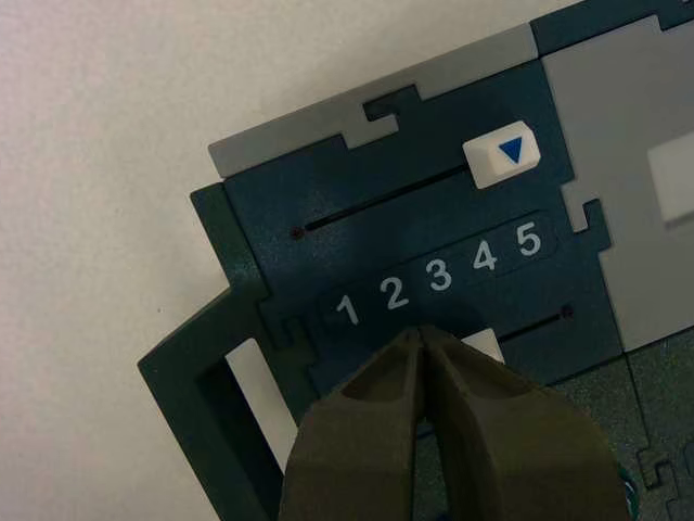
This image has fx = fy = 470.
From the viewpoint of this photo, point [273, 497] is 16.3 cm away.
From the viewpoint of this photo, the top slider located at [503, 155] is 12.0 cm away.
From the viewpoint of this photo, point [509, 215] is 13.8 cm away.
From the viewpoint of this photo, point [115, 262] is 23.1 cm away.
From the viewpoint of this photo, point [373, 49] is 20.9 cm away.
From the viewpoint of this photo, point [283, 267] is 14.1 cm away.
